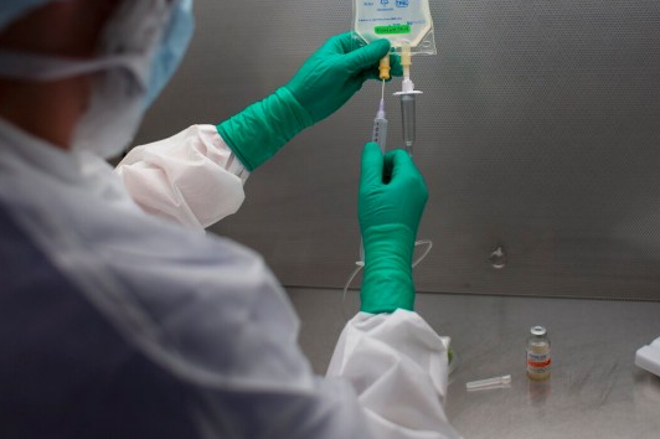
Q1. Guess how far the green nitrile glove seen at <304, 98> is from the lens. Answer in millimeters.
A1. 1133mm

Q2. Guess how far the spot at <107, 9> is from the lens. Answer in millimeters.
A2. 724mm

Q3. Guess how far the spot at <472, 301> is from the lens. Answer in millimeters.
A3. 1275mm

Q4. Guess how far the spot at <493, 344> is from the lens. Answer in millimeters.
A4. 1191mm

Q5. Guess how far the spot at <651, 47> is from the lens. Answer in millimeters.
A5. 1138mm

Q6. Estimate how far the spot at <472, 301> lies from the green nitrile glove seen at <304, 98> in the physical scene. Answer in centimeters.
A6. 35.4cm

